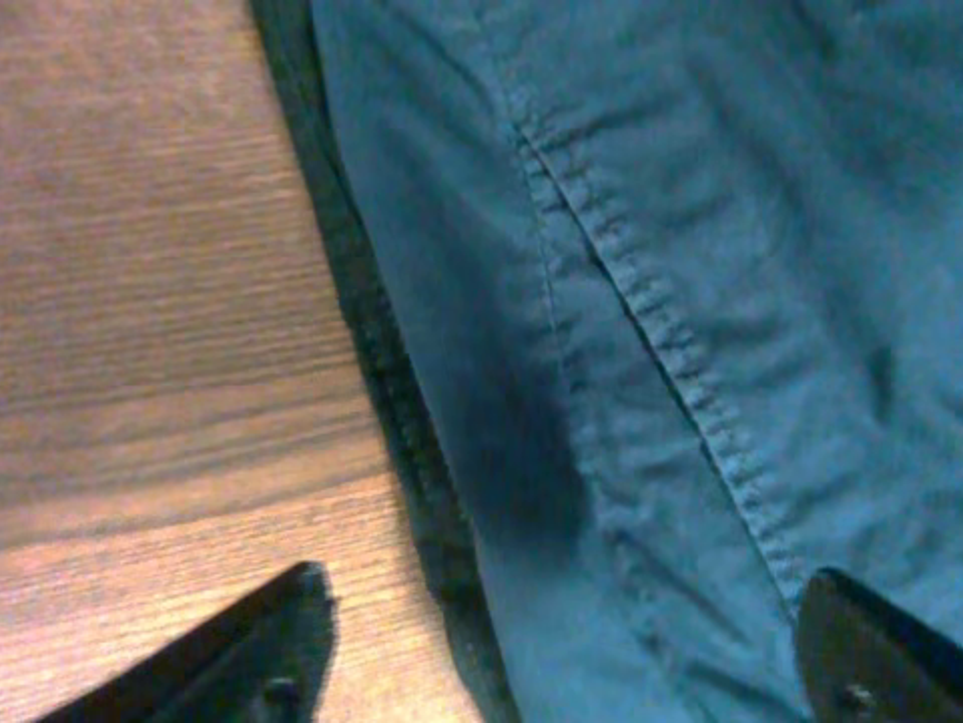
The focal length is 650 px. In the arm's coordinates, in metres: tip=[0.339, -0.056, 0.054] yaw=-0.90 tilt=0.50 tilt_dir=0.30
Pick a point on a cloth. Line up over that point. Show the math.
Cloth: pixel (791, 239)
Going straight down, the gripper lands at: (515, 516)
Error right in the image ≈ 0.068 m
Error up in the image ≈ 0.068 m
Image right, in the arm's axes = (cos(yaw), sin(yaw)) = (cos(-0.90), sin(-0.90)) = (0.622, -0.783)
Image up, in the arm's axes = (-sin(yaw), cos(yaw)) = (0.783, 0.622)
Move = error right × image right + error up × image up = 0.068 × (0.622, -0.783) + 0.068 × (0.783, 0.622) = (0.096, -0.011) m
Target = tip + move = (0.339, -0.056) + (0.096, -0.011) = (0.435, -0.067) m
Distance to move = √(0.096² + (-0.011)²) = 0.097 m
Already lined up (within 0.02 m)? 0.097 ≥ 0.02, so no
